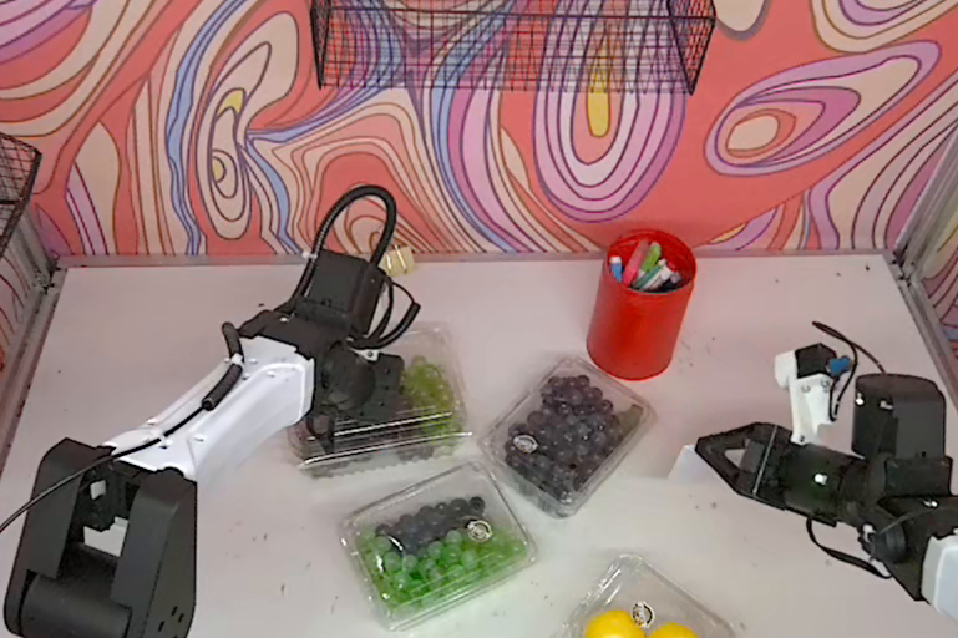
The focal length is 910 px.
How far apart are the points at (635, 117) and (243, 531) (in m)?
0.667
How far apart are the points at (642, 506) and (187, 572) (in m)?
0.587
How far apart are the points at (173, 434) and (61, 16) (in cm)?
64.2
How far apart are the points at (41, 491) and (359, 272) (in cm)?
33.6
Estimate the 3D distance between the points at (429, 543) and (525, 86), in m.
0.554
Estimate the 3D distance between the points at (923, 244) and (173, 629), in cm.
110.2
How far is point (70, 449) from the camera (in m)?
0.534
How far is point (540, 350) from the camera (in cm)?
112.1
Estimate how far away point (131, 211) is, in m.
1.205
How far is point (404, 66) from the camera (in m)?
1.058
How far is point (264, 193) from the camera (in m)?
1.191
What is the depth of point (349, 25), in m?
1.024
